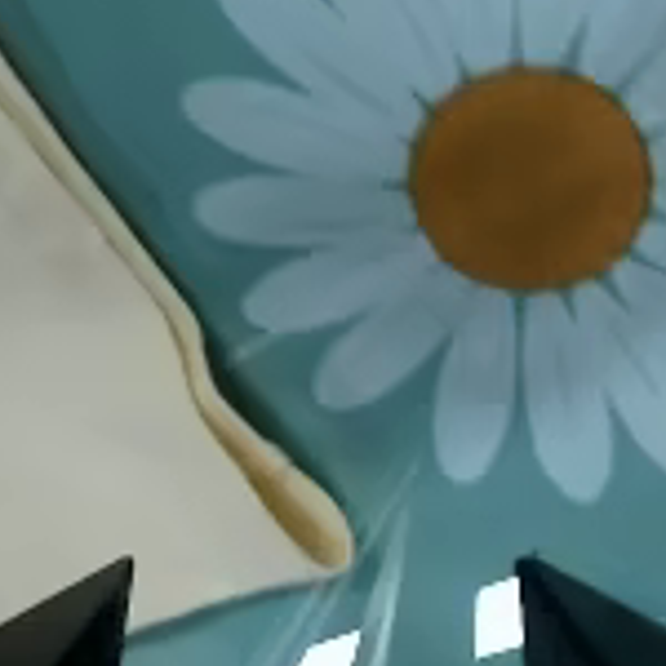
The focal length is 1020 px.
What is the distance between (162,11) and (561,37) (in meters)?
0.07

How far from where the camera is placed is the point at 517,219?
0.581 feet

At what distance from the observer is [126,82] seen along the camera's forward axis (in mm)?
193

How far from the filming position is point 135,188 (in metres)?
0.20

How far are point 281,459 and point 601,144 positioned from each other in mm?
92

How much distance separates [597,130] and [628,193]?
0.01 metres

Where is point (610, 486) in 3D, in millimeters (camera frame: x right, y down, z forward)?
(53, 29, 194)

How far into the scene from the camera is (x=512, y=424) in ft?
0.64

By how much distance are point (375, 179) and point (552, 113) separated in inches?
1.25

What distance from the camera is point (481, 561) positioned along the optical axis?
0.691ft

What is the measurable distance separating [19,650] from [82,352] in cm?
8.7

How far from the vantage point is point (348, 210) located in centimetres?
18.4

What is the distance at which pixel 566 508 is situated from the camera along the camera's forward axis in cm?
19.8

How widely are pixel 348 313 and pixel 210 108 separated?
4.5 centimetres

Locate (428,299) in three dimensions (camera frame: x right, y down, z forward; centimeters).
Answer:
(1.7, -0.6, 18.3)

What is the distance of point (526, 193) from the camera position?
0.571 feet

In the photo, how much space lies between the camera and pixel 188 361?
0.21 meters

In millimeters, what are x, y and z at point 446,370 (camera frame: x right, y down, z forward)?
(21, 7, 191)
